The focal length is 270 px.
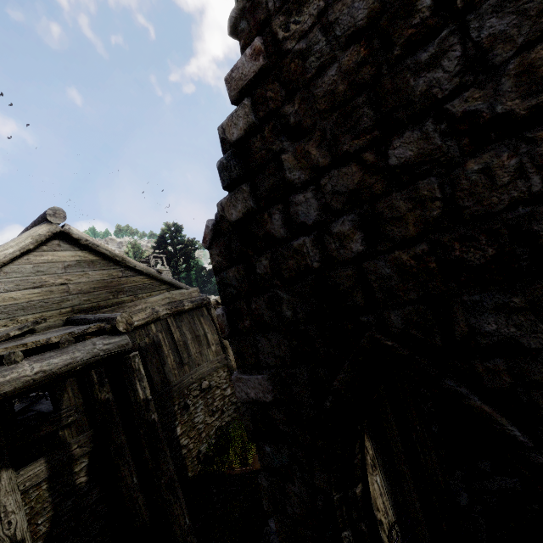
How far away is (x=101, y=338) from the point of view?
5.59 meters

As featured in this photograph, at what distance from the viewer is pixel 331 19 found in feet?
7.38

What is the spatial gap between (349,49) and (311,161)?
867 millimetres

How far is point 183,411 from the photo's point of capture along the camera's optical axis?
878 centimetres

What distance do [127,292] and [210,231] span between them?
6442 millimetres

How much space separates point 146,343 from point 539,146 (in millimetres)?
9262

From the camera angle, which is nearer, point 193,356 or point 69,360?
point 69,360

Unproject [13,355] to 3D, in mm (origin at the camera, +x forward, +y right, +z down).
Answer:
(4477, -4246, 1378)

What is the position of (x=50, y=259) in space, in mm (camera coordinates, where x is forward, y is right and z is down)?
(7027, -5721, -318)

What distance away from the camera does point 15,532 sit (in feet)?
16.4

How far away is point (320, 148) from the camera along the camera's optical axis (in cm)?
241

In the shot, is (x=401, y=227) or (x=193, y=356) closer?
(x=401, y=227)

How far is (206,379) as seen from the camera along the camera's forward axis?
989 centimetres

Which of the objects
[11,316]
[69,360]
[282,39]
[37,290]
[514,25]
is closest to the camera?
[514,25]

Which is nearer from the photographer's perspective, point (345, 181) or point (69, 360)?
point (345, 181)

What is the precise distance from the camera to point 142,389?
19.0 ft

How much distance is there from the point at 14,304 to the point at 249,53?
24.1 feet

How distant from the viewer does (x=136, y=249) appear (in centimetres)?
5109

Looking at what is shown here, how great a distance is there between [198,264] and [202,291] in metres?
5.62

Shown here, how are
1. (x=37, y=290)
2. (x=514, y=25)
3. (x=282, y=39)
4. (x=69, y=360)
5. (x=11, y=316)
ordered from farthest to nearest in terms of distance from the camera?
(x=37, y=290)
(x=11, y=316)
(x=69, y=360)
(x=282, y=39)
(x=514, y=25)

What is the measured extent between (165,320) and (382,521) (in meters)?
8.16

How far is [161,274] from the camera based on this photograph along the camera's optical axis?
381 inches

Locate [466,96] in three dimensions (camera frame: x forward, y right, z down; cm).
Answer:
(170, 122, -110)
